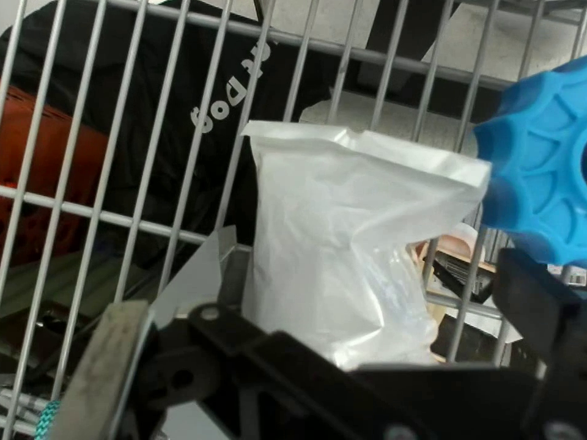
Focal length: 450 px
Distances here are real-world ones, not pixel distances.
From point column 534, row 242, how far is point column 125, row 412? -> 155 mm
Where in the image do you see the white packet, and how far from the camera (in millimetres)? -> column 331, row 244, 188 mm
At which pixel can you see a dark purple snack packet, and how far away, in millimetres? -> I don't see any dark purple snack packet in this image.
